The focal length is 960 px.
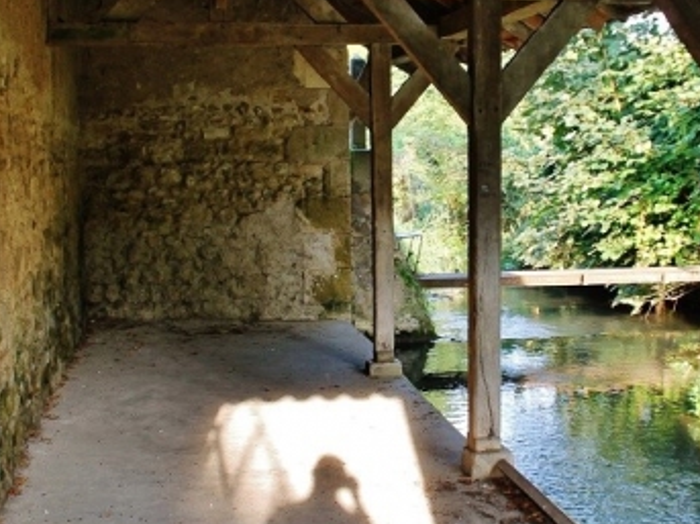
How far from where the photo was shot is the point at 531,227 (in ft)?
52.0

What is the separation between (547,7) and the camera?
5513mm

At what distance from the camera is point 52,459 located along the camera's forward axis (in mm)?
5355

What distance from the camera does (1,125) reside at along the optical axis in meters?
5.24

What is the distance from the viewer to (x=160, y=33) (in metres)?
7.48

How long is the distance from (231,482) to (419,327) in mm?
6849

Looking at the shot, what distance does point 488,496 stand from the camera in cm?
466

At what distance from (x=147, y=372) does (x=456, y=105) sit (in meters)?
3.65

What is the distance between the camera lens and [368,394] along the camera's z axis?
6.74m

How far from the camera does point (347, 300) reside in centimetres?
967

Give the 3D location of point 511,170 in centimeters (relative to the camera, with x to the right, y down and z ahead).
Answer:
(284, -162, 1675)

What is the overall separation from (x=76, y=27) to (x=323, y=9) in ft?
5.88

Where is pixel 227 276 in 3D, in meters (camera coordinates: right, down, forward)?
(-1.16, 0.14, 9.52)

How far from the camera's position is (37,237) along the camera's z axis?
6.48m

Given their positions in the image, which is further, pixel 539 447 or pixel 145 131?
pixel 145 131

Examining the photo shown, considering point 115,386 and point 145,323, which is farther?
point 145,323

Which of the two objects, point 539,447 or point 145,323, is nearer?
point 539,447

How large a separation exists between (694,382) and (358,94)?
4776 millimetres

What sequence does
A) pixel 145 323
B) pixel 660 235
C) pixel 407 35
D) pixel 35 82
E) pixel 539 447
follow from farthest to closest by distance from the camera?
1. pixel 660 235
2. pixel 145 323
3. pixel 539 447
4. pixel 35 82
5. pixel 407 35

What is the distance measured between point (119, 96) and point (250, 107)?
47.3 inches

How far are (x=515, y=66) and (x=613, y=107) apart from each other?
410 inches

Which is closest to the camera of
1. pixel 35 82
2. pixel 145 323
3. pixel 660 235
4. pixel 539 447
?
pixel 35 82

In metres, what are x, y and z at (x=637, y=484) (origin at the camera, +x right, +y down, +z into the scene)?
(2.12, 1.64, 6.89)
